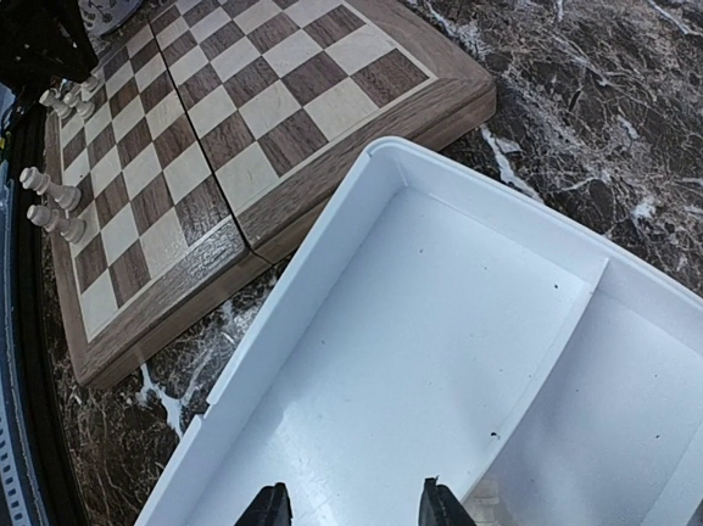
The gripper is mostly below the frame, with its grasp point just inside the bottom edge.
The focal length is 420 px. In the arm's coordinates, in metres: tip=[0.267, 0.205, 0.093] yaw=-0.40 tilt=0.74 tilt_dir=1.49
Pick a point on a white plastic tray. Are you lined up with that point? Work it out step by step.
White plastic tray: at (452, 334)
Spot straight below the gripper: (407, 459)
Error right in the picture ≈ 0.021 m
Error up in the picture ≈ 0.053 m
Picture right, in the arm's axes = (cos(yaw), sin(yaw)) = (cos(-0.40), sin(-0.40)) = (0.921, -0.389)
Picture up, in the arm's axes = (-sin(yaw), cos(yaw)) = (0.389, 0.921)
Move = error right × picture right + error up × picture up = 0.021 × (0.921, -0.389) + 0.053 × (0.389, 0.921) = (0.040, 0.041) m
Target = tip + move = (0.267, 0.205) + (0.040, 0.041) = (0.307, 0.246) m
Distance to move = √(0.040² + 0.041²) = 0.057 m
Lined up (within 0.02 m)? 0.057 ≥ 0.02, so no
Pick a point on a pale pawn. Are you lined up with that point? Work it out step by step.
Pale pawn: at (38, 182)
Spot straight below the gripper: (407, 459)
Error right in the picture ≈ -0.223 m
Error up in the picture ≈ 0.153 m
Picture right, in the arm's axes = (cos(yaw), sin(yaw)) = (cos(-0.40), sin(-0.40)) = (0.921, -0.389)
Picture up, in the arm's axes = (-sin(yaw), cos(yaw)) = (0.389, 0.921)
Move = error right × picture right + error up × picture up = -0.223 × (0.921, -0.389) + 0.153 × (0.389, 0.921) = (-0.146, 0.228) m
Target = tip + move = (0.267, 0.205) + (-0.146, 0.228) = (0.121, 0.433) m
Distance to move = √((-0.146)² + 0.228²) = 0.271 m
Lined up (within 0.02 m)? 0.271 ≥ 0.02, so no
